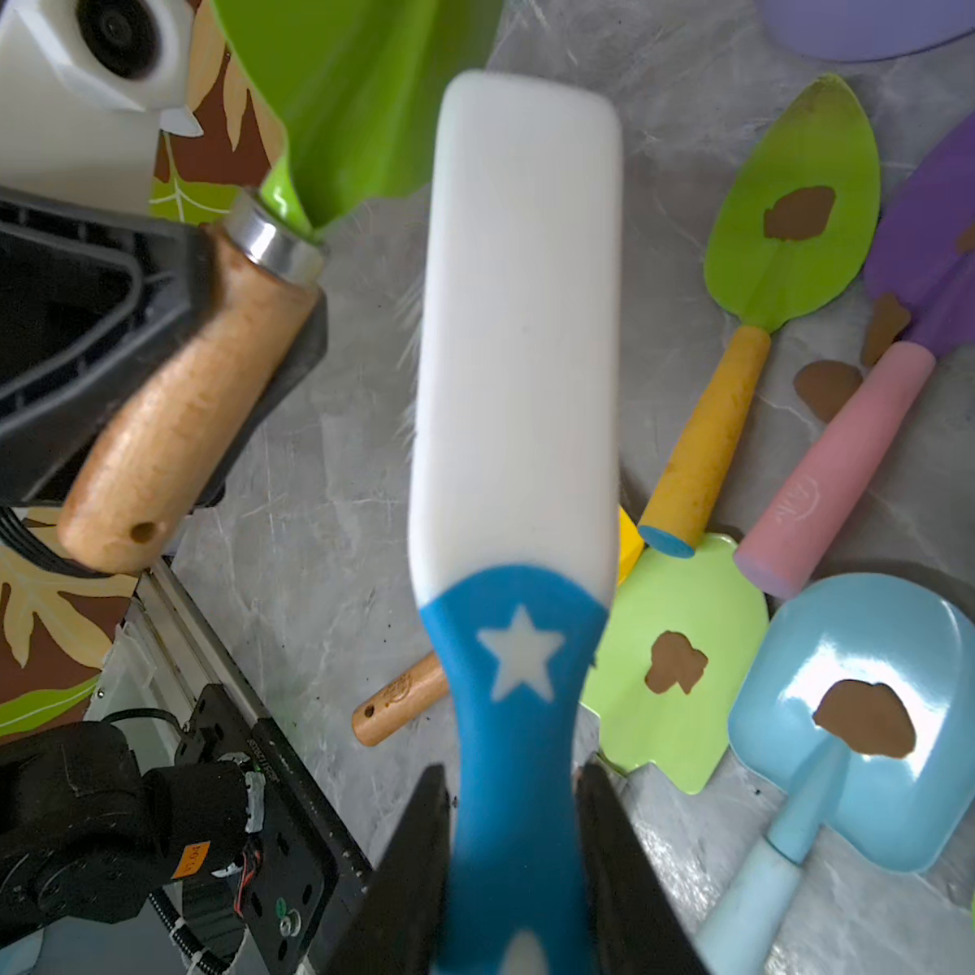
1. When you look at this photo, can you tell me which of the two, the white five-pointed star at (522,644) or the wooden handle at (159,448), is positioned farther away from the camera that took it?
the wooden handle
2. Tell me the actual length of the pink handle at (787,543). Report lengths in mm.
104 mm
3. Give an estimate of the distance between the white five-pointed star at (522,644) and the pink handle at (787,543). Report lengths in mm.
154 mm
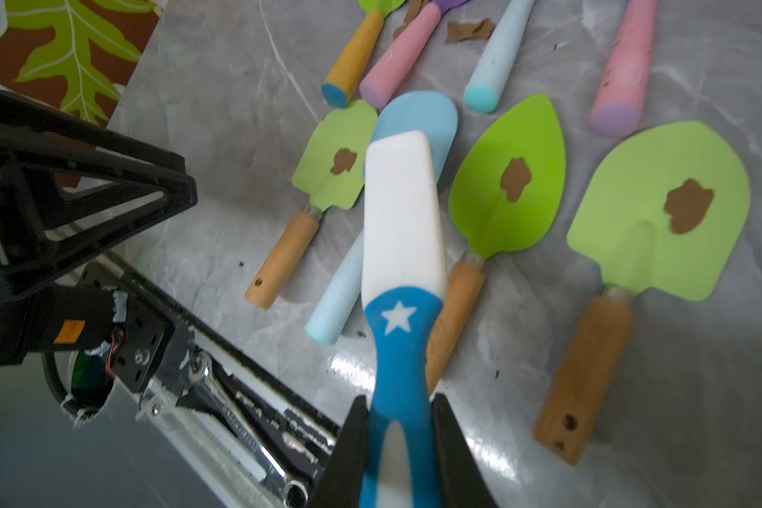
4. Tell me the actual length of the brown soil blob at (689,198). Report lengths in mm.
31 mm
